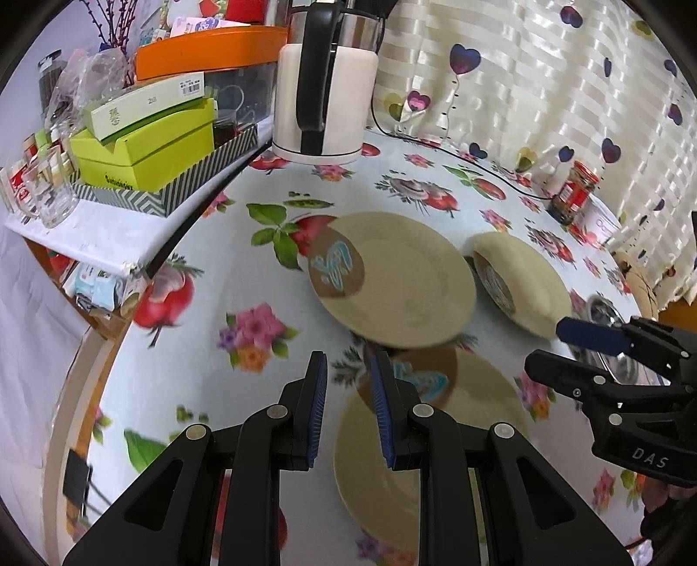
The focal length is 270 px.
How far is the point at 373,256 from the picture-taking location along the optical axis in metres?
0.241

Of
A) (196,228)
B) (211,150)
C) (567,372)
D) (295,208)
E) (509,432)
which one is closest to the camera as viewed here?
(509,432)

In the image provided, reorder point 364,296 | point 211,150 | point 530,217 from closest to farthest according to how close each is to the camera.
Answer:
point 364,296, point 211,150, point 530,217

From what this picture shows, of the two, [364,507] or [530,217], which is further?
[530,217]

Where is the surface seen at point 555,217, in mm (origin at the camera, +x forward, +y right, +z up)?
(412, 430, 155)

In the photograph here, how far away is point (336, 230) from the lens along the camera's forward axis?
0.242 meters

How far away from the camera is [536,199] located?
453 mm

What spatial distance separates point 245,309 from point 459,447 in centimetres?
17.9

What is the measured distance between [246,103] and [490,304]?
514mm

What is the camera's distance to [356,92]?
281mm

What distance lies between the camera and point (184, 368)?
0.528 feet

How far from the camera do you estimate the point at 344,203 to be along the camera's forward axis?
29.6 cm

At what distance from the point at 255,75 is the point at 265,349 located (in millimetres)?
494

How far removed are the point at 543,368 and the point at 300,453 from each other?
126 millimetres

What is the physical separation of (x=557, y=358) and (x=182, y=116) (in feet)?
1.377

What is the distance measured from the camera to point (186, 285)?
0.202 meters

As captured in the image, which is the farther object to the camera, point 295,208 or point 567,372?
point 295,208

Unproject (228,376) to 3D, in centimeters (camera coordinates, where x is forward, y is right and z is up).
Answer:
(16.5, -8.1, -5.8)

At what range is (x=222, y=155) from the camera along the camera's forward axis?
308mm

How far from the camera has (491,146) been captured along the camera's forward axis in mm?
463

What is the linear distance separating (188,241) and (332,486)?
24.0 centimetres

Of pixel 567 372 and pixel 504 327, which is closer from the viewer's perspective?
pixel 567 372

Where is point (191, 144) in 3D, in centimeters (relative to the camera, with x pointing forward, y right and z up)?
(27.4, -20.7, 19.7)
